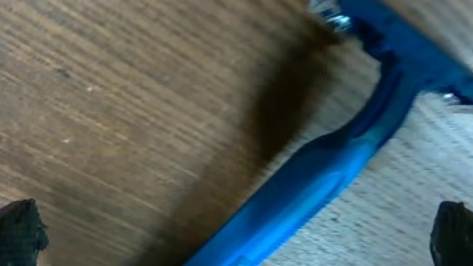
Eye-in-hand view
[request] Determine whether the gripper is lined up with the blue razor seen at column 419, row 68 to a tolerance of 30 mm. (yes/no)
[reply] no
